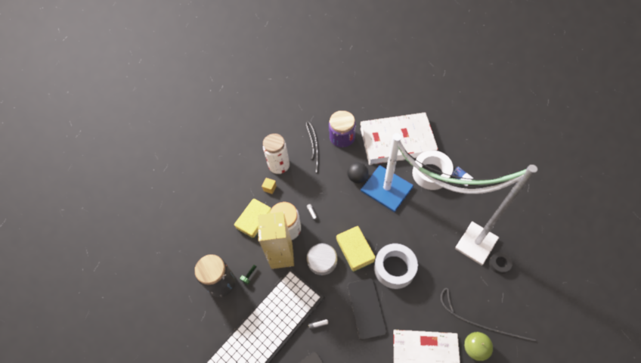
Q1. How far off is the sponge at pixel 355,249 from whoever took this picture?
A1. 123 cm

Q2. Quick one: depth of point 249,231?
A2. 127 cm

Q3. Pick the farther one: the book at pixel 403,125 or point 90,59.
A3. point 90,59

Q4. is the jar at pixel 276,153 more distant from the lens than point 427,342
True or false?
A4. true

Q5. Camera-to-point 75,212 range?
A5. 137 cm

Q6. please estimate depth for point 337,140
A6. 141 cm

